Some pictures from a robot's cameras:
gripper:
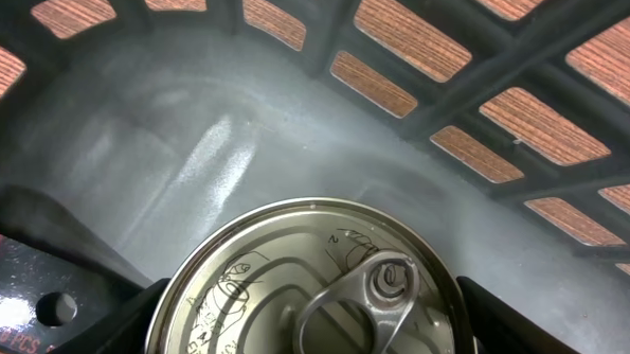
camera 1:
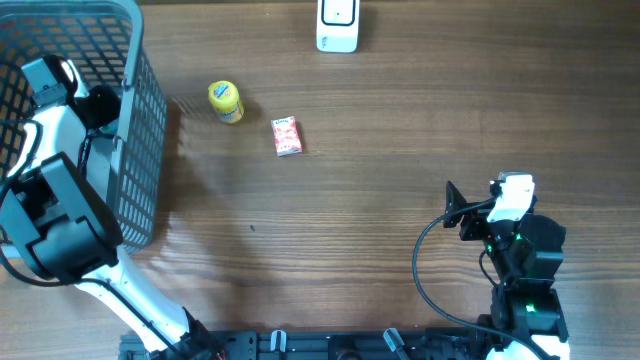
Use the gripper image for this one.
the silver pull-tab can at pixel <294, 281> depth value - 7.6 centimetres
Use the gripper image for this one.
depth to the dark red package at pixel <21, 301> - 9.5 centimetres
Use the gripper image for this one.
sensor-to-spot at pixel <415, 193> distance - 11.8 centimetres
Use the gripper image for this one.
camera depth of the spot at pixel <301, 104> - 11.4 centimetres
